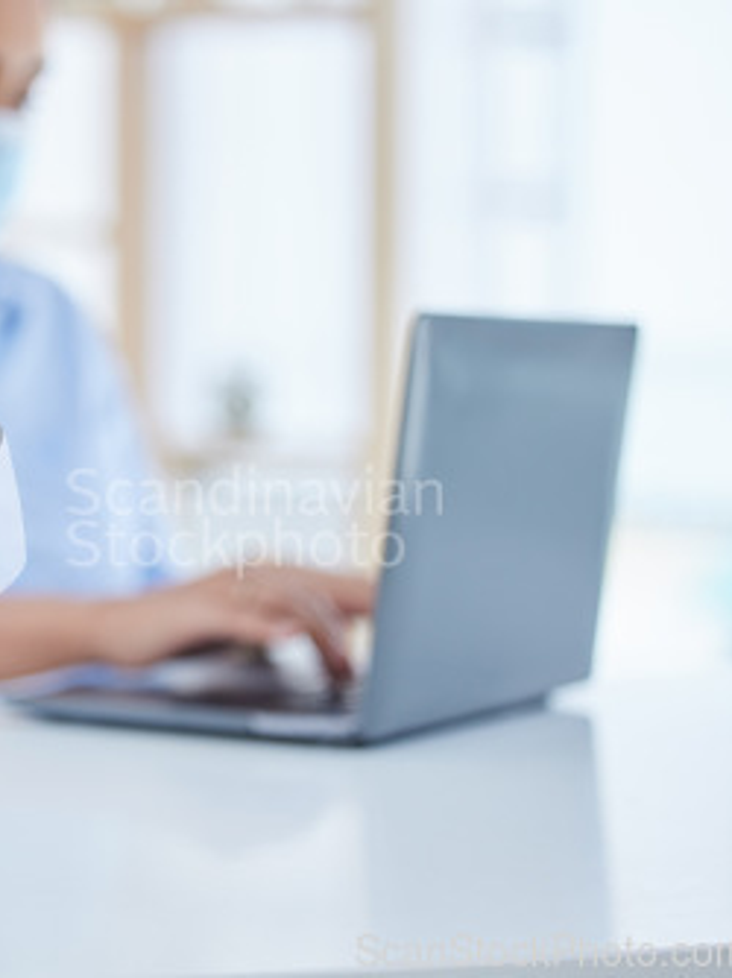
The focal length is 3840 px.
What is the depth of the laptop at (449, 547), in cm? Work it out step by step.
Opposite edges: (26, 706), (635, 330)
Actual span ≈ 27.1 cm
Span in the image = √((635 − 26)² + (706 − 330)²) = 716 px
Depth = focal length × actual span / span in the image = 3840 × 27.1 / 716 = 145.3 cm
